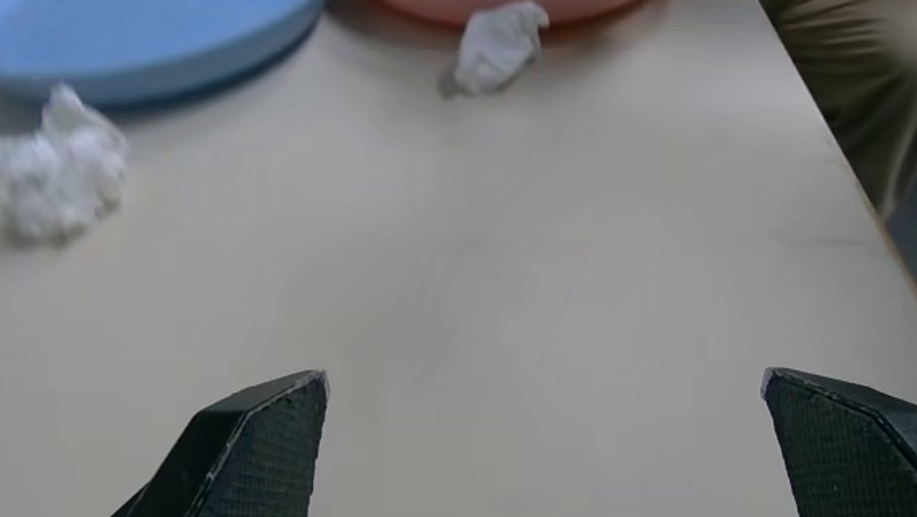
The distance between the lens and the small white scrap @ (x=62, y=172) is 8.9 inches.
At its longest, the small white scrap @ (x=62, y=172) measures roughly 2.0 inches.
